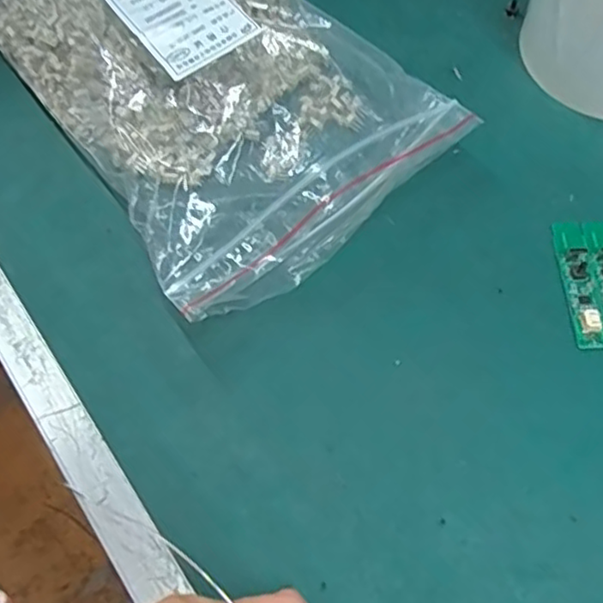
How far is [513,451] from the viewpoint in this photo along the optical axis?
266 mm

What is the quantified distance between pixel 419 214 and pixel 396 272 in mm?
34

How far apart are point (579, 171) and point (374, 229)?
11.1cm

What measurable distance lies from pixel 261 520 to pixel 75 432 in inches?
3.28

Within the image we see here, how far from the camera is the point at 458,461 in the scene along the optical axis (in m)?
0.265

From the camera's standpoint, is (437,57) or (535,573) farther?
(437,57)

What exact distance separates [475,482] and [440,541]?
1.05 inches

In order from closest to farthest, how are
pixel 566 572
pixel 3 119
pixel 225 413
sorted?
pixel 566 572
pixel 225 413
pixel 3 119

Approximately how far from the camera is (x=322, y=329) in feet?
0.953

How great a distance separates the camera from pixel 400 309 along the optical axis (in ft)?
0.962

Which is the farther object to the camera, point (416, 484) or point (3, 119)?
point (3, 119)

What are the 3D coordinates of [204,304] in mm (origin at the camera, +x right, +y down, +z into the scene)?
(-40, 1, 275)

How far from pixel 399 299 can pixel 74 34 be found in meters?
0.220

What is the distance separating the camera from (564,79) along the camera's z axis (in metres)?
0.334

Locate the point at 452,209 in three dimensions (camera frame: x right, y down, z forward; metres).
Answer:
(0.072, -0.044, 0.316)

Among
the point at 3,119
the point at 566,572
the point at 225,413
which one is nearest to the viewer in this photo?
the point at 566,572

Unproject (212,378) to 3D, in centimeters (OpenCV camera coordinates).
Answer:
(-3.8, 3.3, 28.6)

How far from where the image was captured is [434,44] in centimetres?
36.7

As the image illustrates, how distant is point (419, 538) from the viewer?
0.253 metres

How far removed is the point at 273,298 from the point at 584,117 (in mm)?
190

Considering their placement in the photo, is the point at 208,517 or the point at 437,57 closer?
the point at 208,517

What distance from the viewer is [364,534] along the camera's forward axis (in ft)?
0.837

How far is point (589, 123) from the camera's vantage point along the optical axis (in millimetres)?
340
